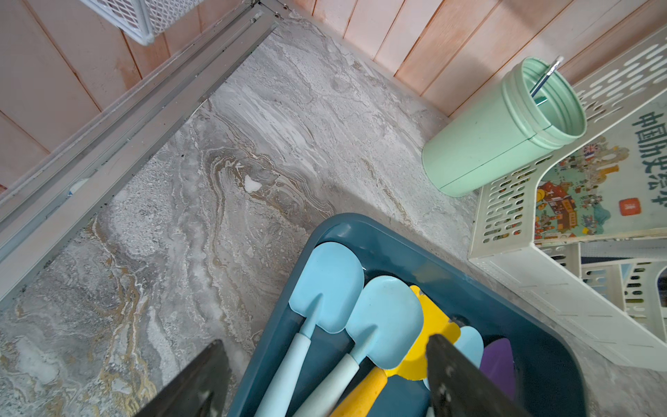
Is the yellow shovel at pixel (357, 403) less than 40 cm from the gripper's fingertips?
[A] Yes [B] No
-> A
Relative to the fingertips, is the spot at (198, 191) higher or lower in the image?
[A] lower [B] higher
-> B
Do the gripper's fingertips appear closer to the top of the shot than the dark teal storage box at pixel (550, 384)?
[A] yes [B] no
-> A
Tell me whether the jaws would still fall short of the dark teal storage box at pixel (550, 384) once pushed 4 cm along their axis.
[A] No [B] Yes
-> B
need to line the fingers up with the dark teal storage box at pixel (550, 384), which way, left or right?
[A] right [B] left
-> A
